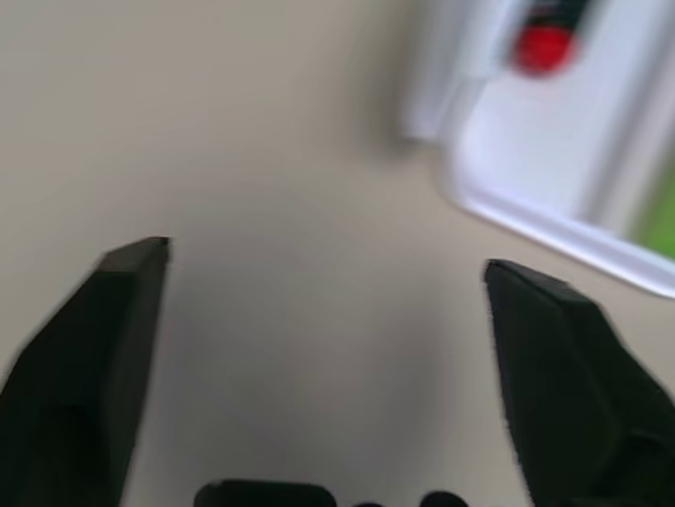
Is it the table @ (21,57) or the point at (525,336) that's farther from the camera?
The table @ (21,57).

Please report the distance between the lens and the pencil case @ (537,160).
About 19.0 cm.

What's the camera's distance to the point at (272,88)?
About 20.1 cm.

